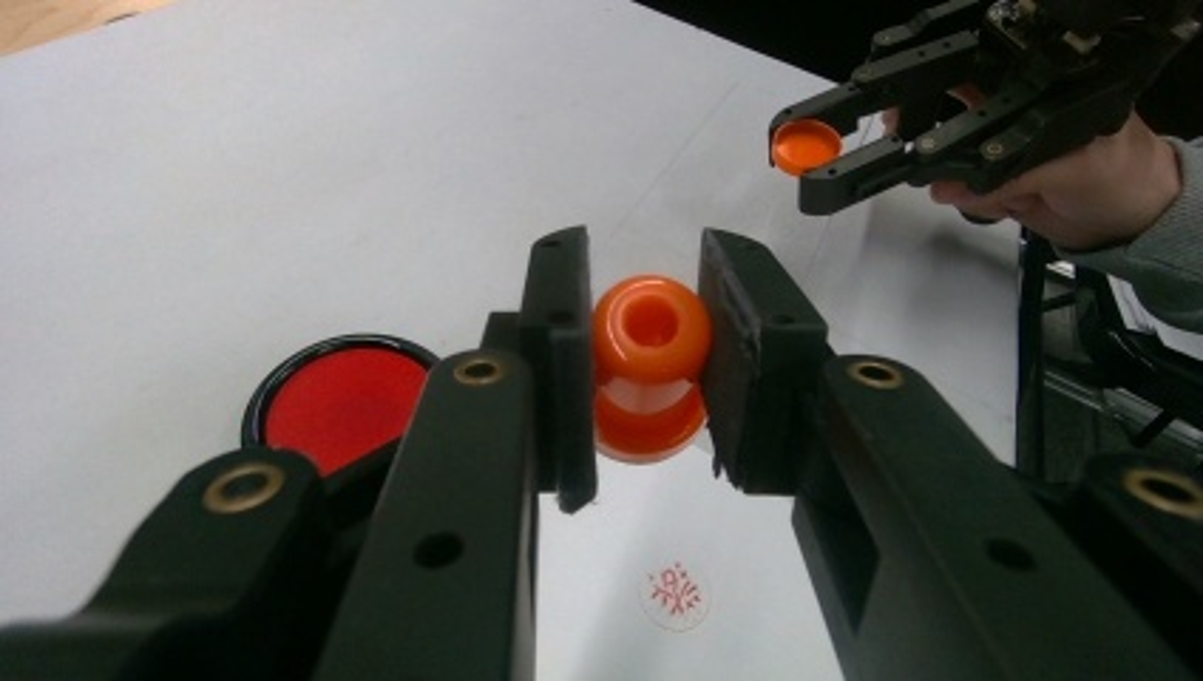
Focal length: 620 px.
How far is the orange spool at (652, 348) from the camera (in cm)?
10.4
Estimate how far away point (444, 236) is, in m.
0.28
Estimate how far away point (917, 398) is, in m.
0.07
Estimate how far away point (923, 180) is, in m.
0.24
